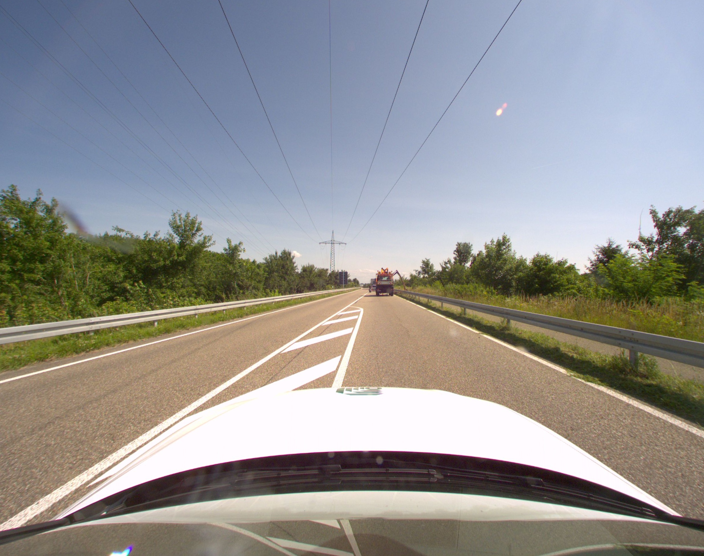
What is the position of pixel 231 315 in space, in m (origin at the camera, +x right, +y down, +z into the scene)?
(-5.51, 1.72, 12.94)

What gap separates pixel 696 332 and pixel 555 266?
20.1 m

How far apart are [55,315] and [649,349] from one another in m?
15.0

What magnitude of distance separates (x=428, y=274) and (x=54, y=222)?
172ft

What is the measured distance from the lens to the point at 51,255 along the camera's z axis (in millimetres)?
10670

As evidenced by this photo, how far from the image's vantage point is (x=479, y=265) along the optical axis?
27.8 meters

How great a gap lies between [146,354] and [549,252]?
97.1 ft

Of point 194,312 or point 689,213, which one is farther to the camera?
point 689,213

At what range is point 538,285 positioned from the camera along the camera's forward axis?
2386cm

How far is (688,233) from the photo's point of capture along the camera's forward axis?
13.7 m

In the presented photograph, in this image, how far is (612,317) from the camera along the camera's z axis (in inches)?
329

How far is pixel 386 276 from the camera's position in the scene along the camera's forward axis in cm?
3892

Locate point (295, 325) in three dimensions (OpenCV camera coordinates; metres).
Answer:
(-2.12, 1.78, 10.62)

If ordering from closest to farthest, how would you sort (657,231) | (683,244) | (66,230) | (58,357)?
(58,357)
(66,230)
(683,244)
(657,231)

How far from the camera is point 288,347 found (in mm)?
6825

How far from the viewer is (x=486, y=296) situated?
63.1 feet

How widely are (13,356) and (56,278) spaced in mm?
9332

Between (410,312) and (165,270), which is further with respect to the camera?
(165,270)

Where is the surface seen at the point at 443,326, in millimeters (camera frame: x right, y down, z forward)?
(3257, 1680, 9795)

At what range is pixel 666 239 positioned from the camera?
15226 millimetres

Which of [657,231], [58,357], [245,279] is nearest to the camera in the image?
[58,357]

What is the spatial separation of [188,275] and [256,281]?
16098mm

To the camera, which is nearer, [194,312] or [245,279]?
[194,312]
